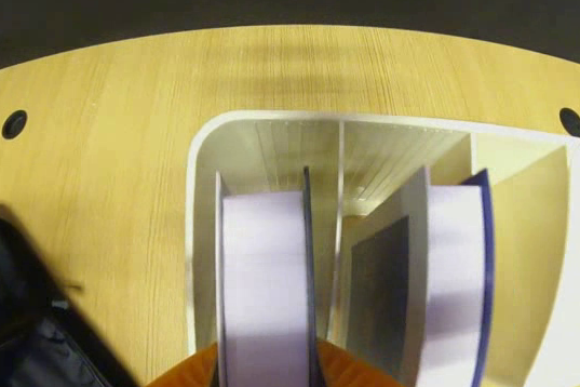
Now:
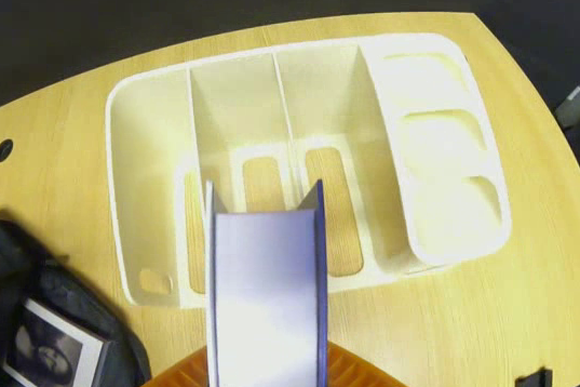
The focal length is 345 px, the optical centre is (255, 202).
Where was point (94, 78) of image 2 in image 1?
[144, 48]
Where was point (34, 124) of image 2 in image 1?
[56, 97]
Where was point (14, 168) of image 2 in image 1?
[25, 151]
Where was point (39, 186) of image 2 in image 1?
[55, 184]
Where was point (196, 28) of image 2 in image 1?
[292, 10]
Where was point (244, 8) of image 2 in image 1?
[364, 0]
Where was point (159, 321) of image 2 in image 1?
out of view
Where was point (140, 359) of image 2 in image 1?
out of view
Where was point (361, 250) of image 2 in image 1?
hidden
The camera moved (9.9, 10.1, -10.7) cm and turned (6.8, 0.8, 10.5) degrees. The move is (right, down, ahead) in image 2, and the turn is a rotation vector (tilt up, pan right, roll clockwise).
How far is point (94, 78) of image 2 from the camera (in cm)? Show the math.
Match in image 1: (144, 48)
Lens distortion: too large to triangulate
Depth by eye: about 57.0 cm
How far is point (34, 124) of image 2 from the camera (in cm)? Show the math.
Match in image 1: (56, 97)
Lens distortion: too large to triangulate
Depth by eye: about 55.7 cm
